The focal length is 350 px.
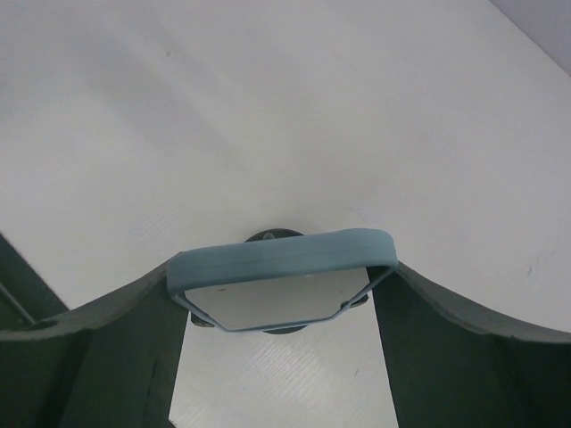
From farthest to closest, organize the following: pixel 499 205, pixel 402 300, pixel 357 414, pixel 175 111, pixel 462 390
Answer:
pixel 499 205
pixel 175 111
pixel 357 414
pixel 402 300
pixel 462 390

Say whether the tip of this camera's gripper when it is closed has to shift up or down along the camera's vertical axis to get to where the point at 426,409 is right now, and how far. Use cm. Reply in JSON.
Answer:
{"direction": "down", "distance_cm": 3.2}

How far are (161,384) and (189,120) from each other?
0.360 m

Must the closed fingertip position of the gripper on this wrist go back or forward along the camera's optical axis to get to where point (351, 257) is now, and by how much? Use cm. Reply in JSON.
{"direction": "back", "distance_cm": 4.8}

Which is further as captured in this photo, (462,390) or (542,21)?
(542,21)

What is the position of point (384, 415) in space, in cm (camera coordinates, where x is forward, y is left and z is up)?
(37.3, -10.6, -21.2)

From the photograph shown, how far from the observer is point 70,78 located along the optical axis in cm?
40.6

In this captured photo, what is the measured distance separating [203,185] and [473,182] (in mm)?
342

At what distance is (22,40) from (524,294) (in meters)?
0.679

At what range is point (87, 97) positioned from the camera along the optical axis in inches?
15.90

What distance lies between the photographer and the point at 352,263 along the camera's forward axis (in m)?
0.101

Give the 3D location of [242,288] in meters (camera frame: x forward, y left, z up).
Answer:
(0.109, 0.014, -0.022)

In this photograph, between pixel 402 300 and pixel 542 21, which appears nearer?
pixel 402 300

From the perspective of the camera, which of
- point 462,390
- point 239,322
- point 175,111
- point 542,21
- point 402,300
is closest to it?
point 462,390

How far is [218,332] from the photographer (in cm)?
36.8

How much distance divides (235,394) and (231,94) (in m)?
0.343

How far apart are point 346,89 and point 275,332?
0.315 m

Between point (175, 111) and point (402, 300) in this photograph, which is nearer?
point (402, 300)

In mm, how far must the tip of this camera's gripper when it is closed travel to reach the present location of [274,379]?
264

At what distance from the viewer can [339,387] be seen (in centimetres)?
37.2

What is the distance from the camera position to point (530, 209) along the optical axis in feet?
1.489

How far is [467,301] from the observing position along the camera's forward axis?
0.304 ft

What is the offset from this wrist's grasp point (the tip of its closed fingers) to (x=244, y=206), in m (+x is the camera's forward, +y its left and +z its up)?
(0.252, 0.048, 0.032)

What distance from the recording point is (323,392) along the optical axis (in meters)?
0.369

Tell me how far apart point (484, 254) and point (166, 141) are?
16.14 inches

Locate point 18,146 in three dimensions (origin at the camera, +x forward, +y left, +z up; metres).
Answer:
(0.381, 0.297, 0.080)

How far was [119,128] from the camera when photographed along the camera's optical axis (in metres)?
0.401
